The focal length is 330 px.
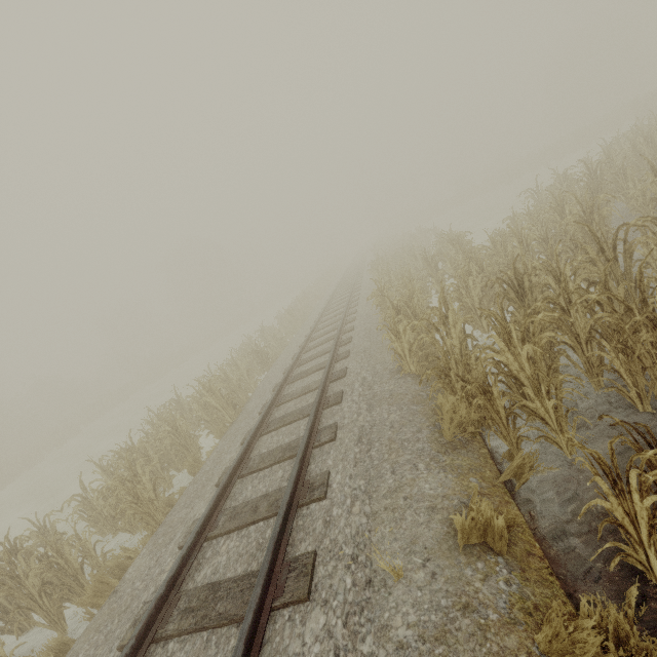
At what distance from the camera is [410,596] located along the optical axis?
282cm

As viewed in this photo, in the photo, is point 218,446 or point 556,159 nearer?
point 218,446

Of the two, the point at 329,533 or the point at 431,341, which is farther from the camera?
the point at 431,341

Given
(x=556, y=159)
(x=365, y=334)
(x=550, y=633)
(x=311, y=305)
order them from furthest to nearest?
1. (x=556, y=159)
2. (x=311, y=305)
3. (x=365, y=334)
4. (x=550, y=633)

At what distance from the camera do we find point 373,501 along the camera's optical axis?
4012 mm

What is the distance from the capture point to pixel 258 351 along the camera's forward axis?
14094mm

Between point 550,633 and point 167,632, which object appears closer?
point 550,633

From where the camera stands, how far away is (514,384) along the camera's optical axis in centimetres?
452

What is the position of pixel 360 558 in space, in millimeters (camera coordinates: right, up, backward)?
(328, -2340, -3336)

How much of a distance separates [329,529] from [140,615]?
8.40 ft

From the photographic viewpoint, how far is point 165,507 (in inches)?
269

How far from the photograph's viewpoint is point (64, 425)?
31.1 meters

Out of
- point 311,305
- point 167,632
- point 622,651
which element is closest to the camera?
point 622,651

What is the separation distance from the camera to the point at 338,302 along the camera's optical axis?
18.4m

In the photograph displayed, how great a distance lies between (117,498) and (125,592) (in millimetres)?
2574

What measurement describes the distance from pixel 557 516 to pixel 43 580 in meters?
8.01

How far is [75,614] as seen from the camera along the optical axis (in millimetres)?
6059

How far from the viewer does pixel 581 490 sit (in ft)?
11.4

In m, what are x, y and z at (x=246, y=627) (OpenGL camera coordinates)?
(-0.72, -2.63, -2.89)
